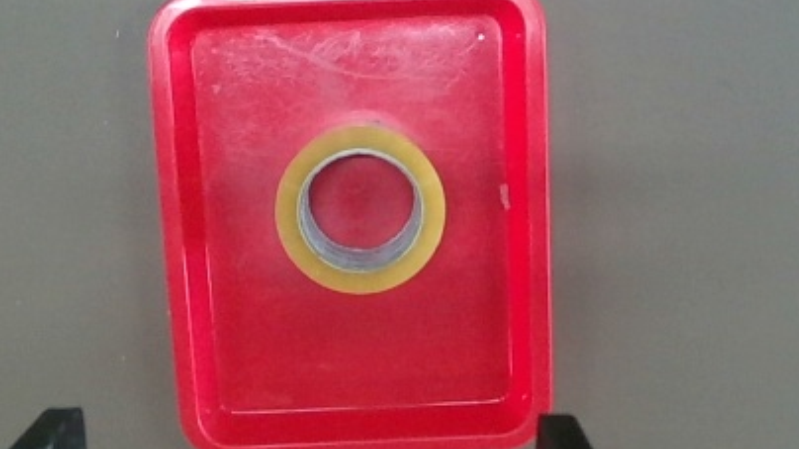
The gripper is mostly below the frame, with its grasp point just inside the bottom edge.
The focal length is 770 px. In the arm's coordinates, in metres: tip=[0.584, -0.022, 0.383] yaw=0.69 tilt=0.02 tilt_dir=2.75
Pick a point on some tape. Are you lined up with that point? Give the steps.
Tape: at (360, 210)
Going straight down, the gripper lands at: (355, 185)
Error right in the image ≈ 0.003 m
Error up in the image ≈ -0.018 m
Image right, in the arm's axes = (cos(yaw), sin(yaw)) = (cos(0.69), sin(0.69)) = (0.771, 0.637)
Image up, in the arm's axes = (-sin(yaw), cos(yaw)) = (-0.637, 0.771)
Move = error right × image right + error up × image up = 0.003 × (0.771, 0.637) + (-0.018) × (-0.637, 0.771) = (0.014, -0.012) m
Target = tip + move = (0.584, -0.022) + (0.014, -0.012) = (0.598, -0.034) m
Length of the move = √(0.014² + (-0.012)²) = 0.018 m
Lined up (within 0.02 m)? 0.018 < 0.02, so yes
